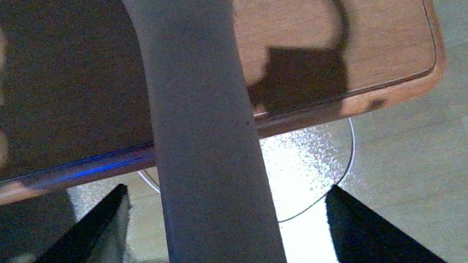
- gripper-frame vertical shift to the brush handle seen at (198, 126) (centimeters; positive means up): 2.7
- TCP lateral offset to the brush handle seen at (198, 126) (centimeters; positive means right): -0.8
